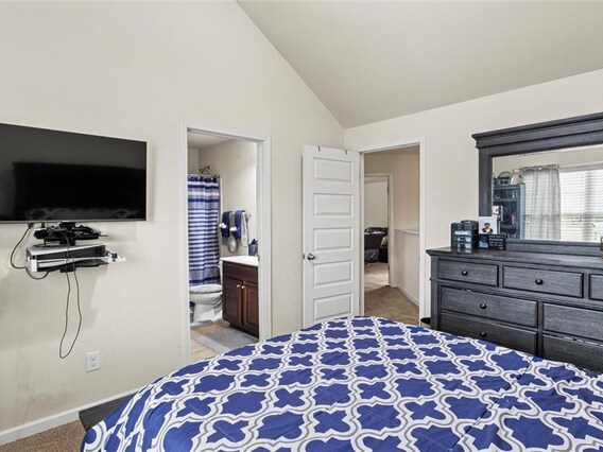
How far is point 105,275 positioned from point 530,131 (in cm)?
323

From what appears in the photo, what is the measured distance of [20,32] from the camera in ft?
7.37

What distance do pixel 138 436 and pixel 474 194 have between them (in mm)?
2928

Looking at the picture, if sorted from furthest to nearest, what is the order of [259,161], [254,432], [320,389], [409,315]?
[409,315] > [259,161] > [320,389] > [254,432]

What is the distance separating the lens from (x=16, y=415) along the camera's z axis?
2.27 m

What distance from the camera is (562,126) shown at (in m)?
2.67

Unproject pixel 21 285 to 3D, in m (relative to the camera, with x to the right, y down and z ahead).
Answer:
(-1.68, 0.36, 2.28)

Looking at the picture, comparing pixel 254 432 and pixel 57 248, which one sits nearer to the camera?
pixel 254 432

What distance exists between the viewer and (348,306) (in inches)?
161

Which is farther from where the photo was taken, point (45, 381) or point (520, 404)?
point (45, 381)

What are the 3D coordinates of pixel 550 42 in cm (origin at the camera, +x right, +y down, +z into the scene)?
(165, -122, 250)

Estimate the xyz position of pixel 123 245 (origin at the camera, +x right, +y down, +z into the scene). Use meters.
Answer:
(-1.24, 0.14, 2.66)

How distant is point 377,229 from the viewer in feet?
31.6

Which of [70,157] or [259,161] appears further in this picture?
[259,161]

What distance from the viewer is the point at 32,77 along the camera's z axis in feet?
7.51

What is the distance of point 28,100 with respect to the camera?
2.28 m

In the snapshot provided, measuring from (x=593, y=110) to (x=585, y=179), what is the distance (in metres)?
0.47

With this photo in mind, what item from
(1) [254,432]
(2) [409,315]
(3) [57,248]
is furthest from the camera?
(2) [409,315]

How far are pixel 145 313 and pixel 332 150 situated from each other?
7.54 feet

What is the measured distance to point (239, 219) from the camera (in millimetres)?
5144

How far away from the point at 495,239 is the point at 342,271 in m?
1.56

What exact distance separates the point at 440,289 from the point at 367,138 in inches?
74.1

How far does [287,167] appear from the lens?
3.69 meters
